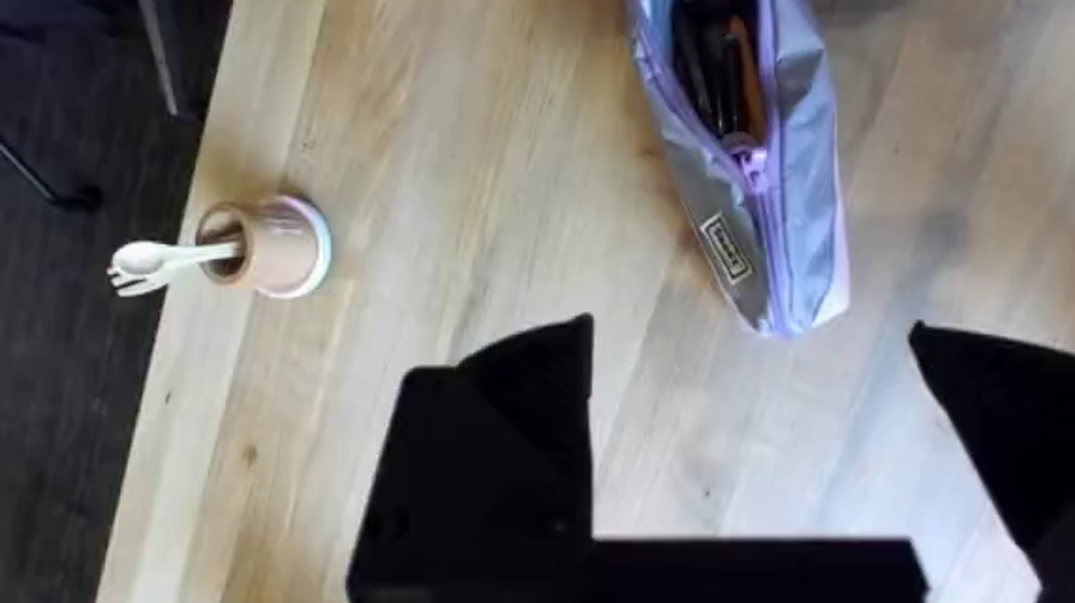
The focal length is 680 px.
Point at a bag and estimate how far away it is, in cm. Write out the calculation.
Location: (771, 147)
Endpoints: (667, 168), (835, 114)
Apparent size = √((835 − 667)² + (168 − 114)²) = 176 px
True size ≈ 9.5 cm
Distance = focal length × true size ÷ apparent size = 680 × 9.5 ÷ 176 = 36.7 cm
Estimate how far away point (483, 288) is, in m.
0.502
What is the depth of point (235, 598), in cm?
57.3
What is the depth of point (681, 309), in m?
0.460
